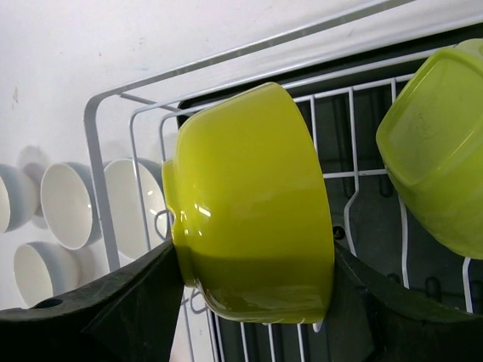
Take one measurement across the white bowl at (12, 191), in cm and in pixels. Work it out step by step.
Actual size ≈ 10.1 cm
Opposite edges: (12, 167), (12, 229)
Size in pixels = 229 - 167 = 62 px
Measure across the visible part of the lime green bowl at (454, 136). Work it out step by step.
Actual size ≈ 9.6 cm
Opposite edges: (453, 48), (453, 251)
Size in pixels = 251 - 48 = 203 px
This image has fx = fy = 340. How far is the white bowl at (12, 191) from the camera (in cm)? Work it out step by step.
Distance = focal length × actual size / size in pixels = 340 × 10.1 / 62 = 55.4 cm
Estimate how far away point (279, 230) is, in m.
0.110
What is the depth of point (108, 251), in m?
0.263
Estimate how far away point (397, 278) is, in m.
0.274
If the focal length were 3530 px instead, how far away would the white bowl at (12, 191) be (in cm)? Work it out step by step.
Distance = focal length × actual size / size in pixels = 3530 × 10.1 / 62 = 575.0 cm
